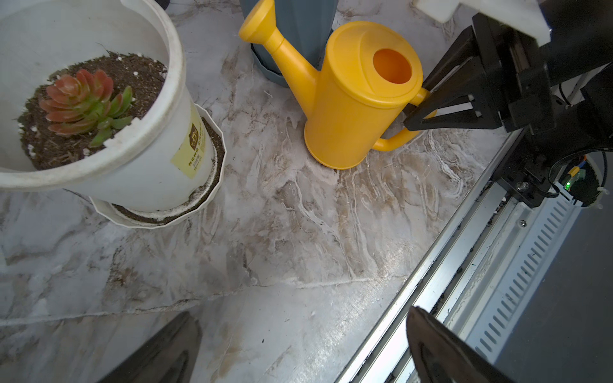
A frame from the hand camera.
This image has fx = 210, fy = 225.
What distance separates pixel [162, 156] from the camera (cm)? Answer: 17.6 centimeters
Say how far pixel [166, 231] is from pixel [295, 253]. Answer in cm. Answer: 15.8 centimeters
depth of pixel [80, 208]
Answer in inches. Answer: 10.1 inches
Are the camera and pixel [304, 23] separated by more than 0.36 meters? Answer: nope
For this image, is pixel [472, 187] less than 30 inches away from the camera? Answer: yep
